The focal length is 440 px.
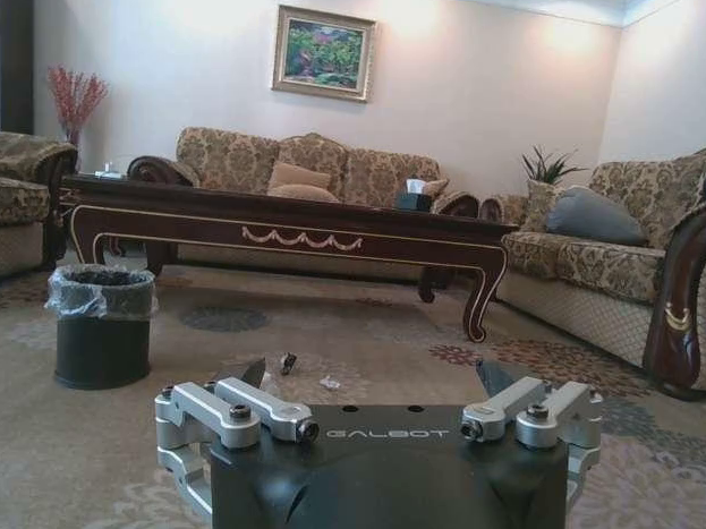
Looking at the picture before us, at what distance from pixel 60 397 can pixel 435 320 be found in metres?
1.577

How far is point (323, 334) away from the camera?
1.743 meters

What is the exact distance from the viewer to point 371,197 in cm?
346.7

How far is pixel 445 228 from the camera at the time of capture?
176.7 cm

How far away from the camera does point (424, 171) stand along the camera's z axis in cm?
355.0

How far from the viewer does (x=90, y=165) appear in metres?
3.500

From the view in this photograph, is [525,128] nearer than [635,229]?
No

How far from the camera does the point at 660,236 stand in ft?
7.304

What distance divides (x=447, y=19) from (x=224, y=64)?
6.174 ft

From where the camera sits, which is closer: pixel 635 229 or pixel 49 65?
pixel 635 229

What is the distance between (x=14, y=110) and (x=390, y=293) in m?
3.021

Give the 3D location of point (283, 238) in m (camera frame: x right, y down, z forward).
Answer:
(-0.264, -0.099, 1.697)

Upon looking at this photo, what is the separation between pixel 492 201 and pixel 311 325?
60.19 inches

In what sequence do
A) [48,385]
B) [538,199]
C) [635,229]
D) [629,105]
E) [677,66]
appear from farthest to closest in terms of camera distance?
[629,105], [677,66], [538,199], [635,229], [48,385]

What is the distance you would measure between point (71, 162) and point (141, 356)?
1.654m

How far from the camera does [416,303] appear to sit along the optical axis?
2.516 metres

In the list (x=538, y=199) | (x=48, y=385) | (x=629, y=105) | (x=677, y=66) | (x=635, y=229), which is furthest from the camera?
(x=629, y=105)

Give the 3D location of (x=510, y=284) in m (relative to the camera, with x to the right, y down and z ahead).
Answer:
(0.912, 0.118, 2.570)

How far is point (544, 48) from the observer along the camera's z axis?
3.848 metres

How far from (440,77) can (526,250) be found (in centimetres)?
210.3

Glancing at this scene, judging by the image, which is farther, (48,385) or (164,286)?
(164,286)

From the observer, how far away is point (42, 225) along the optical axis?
7.018 ft

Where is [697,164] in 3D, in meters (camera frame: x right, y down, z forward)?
(1.706, -0.494, 2.185)
